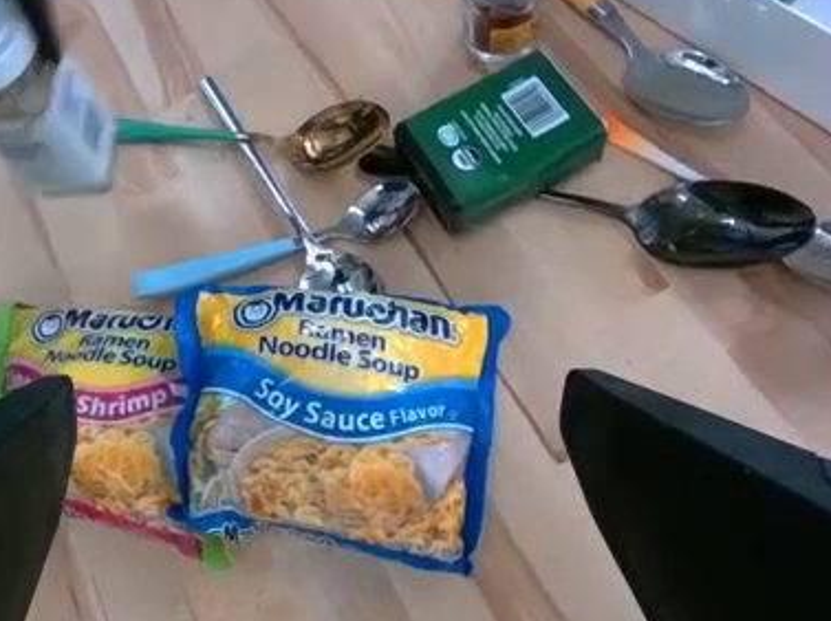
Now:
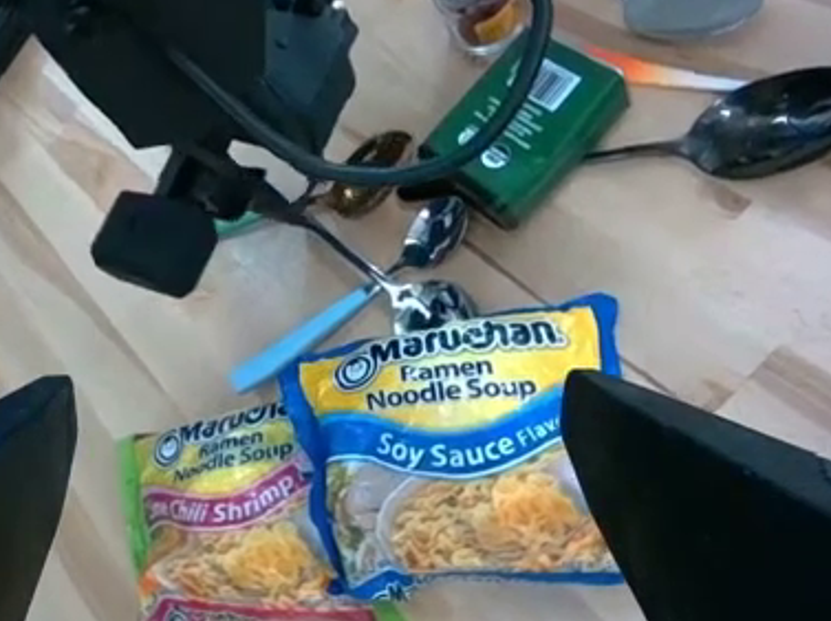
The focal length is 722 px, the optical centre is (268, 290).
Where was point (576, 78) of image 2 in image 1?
[565, 115]
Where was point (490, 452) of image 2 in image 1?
[361, 422]
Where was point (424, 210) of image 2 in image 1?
[379, 185]
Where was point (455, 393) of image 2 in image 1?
[345, 358]
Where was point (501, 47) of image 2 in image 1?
[505, 60]
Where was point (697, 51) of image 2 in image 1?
[674, 134]
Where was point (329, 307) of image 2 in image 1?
[249, 247]
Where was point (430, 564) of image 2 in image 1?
[273, 513]
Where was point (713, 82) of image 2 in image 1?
[677, 167]
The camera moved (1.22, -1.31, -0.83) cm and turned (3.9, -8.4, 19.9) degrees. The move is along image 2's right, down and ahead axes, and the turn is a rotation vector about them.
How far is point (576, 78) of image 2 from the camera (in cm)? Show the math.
Same point in image 1: (565, 115)
Lens distortion: small
With the camera's turn undone = (565, 115) rotated by (-3.9, 8.4, -19.9) degrees = (613, 42)
Disparity in x = 613 - 576 = 37 px
Pixels from centre = 613 - 268 = 345 px
Depth = (focal length * move right - pixels from centre * move ahead) / disparity = (722 * 1.22 - 345 * (-0.83)) / 37 = (880.84 - (-286.35)) / 37 = 1167.19 / 37 = 31.5 cm
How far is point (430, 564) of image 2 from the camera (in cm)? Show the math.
Same point in image 1: (273, 513)
Lens distortion: small
With the camera's turn undone = (273, 513) rotated by (-3.9, 8.4, -19.9) degrees = (467, 538)
Disparity in x = 467 - 430 = 37 px
Pixels from centre = 467 - 268 = 199 px
Depth = (focal length * move right - pixels from centre * move ahead) / disparity = (722 * 1.22 - 199 * (-0.83)) / 37 = (880.84 - (-165.17)) / 37 = 1046.01 / 37 = 28.3 cm
